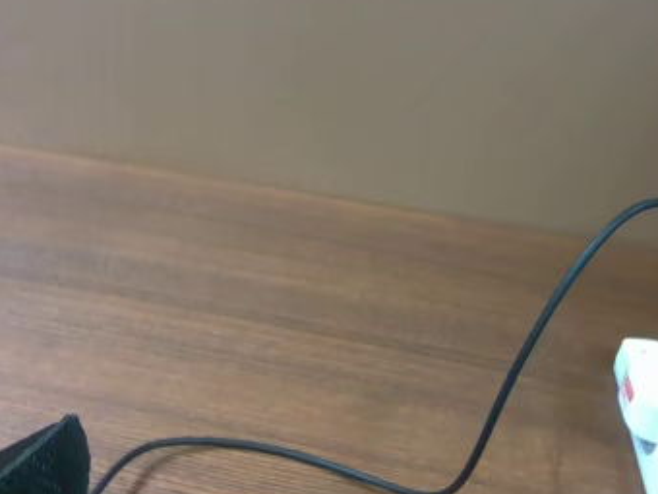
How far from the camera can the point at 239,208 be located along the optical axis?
59.7 centimetres

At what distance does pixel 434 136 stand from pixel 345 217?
11.4 centimetres

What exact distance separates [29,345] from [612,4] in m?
0.51

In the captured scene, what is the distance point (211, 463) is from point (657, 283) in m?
0.40

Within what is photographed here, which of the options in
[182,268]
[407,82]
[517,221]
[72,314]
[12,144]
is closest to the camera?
[72,314]

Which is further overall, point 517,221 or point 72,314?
point 517,221

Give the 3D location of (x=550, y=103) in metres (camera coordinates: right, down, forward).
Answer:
(0.202, -0.130, 0.549)

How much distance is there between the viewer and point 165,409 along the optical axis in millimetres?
360

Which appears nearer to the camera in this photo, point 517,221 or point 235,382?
point 235,382

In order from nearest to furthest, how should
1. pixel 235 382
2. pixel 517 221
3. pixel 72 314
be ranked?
1. pixel 235 382
2. pixel 72 314
3. pixel 517 221

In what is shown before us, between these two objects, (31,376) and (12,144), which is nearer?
(31,376)

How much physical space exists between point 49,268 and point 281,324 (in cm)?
18.1

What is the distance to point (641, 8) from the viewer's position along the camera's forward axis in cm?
49.6

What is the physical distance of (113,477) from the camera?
317 mm

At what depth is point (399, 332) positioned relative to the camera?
1.432ft

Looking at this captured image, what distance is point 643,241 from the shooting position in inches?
23.21

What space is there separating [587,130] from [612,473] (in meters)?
0.33

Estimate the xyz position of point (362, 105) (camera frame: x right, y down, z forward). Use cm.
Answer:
(3.3, -13.4, 58.9)

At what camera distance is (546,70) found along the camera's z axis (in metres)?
0.54

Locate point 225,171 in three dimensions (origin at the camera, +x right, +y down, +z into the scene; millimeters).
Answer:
(-103, -77, 652)

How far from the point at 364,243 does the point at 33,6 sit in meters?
0.39

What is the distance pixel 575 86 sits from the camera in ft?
1.76

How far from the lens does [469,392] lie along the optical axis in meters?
0.39
